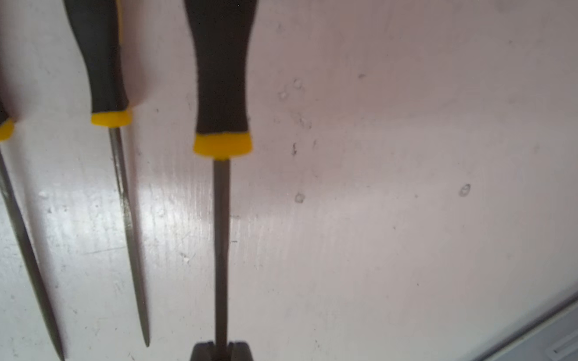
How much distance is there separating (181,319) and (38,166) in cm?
9.5

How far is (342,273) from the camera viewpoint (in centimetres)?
15.7

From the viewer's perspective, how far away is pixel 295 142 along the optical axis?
12.3 centimetres

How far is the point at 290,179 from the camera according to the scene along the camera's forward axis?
0.129 metres

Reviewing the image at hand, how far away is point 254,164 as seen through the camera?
121 mm

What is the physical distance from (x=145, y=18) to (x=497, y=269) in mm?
204

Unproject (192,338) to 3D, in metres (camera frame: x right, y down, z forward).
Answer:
(-0.052, 0.080, 0.149)

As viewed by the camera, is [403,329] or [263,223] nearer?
[263,223]

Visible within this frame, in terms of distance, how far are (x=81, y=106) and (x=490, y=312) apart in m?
0.234

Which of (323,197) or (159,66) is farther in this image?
(323,197)

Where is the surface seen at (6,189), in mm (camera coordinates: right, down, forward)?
(-105, 3, 91)

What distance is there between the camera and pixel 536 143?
0.510 ft

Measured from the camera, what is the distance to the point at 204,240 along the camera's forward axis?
0.421ft

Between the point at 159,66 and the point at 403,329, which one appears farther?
the point at 403,329

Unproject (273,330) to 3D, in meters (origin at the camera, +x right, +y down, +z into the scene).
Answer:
(-0.010, 0.077, 0.161)

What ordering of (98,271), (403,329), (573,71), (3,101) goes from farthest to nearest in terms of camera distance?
(403,329) → (573,71) → (98,271) → (3,101)

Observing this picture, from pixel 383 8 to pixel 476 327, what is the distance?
0.586 feet

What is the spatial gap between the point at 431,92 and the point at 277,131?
2.44 inches

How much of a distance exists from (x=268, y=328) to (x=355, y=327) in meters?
0.051

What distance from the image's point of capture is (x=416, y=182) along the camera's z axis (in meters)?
0.147

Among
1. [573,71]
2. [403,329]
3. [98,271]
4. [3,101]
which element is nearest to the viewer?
[3,101]

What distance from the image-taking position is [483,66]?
5.25 inches

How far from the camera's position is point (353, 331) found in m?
0.177
